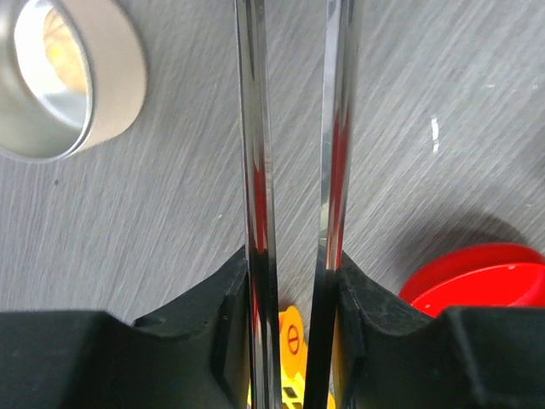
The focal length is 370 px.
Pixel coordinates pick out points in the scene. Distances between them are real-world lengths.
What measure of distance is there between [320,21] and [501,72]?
0.11m

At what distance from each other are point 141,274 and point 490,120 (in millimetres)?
322

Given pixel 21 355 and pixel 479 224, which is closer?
pixel 21 355

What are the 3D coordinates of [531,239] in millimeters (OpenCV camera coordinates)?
(182, 25, 244)

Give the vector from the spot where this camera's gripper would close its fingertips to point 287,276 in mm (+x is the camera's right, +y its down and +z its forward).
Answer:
(6, 43, 167)

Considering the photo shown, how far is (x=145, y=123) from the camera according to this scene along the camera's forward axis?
11.55 inches

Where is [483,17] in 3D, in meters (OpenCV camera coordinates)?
(0.121, -0.107, 0.202)

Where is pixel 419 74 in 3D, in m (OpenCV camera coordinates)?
(0.092, -0.081, 0.223)

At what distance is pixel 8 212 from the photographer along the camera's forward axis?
37.8 centimetres

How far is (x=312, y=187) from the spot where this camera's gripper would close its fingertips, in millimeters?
132

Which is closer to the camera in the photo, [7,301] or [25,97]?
[25,97]

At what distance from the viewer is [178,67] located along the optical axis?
0.876ft

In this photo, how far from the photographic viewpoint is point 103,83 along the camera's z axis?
0.752 ft

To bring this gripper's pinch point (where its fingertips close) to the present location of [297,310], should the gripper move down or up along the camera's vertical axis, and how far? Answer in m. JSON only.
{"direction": "down", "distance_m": 0.075}

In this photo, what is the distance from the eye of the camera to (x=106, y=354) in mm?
35

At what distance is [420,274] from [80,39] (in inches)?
9.66

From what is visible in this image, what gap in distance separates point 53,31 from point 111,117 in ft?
0.22

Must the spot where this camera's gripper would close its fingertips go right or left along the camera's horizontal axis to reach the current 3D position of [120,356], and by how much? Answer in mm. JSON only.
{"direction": "left", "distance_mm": 23}

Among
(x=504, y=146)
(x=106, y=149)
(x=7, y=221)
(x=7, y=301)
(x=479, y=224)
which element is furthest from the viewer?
(x=7, y=301)

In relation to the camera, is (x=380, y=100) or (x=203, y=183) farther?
(x=203, y=183)

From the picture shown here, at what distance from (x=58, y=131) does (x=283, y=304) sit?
226mm

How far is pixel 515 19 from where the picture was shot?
7.77 inches

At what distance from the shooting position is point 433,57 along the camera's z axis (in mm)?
217

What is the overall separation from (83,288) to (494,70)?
412mm

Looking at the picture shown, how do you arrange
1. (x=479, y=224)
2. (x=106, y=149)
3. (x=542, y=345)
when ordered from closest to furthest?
(x=542, y=345)
(x=479, y=224)
(x=106, y=149)

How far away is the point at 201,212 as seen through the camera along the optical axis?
12.33 inches

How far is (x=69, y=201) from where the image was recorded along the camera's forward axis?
35.0 cm
